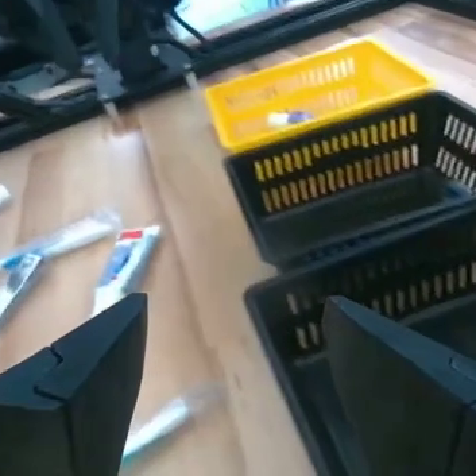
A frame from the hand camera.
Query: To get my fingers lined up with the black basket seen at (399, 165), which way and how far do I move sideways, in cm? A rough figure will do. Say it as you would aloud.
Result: right by thirteen centimetres
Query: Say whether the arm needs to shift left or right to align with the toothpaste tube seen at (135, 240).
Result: left
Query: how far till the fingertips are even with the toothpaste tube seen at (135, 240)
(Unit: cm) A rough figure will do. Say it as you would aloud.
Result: twenty-one centimetres
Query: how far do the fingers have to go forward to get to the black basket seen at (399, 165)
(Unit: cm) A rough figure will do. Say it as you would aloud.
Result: twenty-one centimetres
